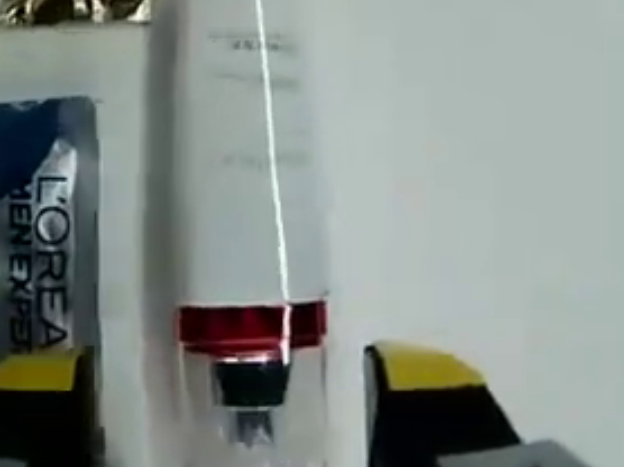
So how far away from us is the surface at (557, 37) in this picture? 20.0 cm
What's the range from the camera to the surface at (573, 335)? 17.8 cm
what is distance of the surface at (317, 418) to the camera 11.4 cm
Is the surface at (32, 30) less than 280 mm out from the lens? yes
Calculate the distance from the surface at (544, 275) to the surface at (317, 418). 11.5 cm
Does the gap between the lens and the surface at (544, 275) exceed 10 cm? yes
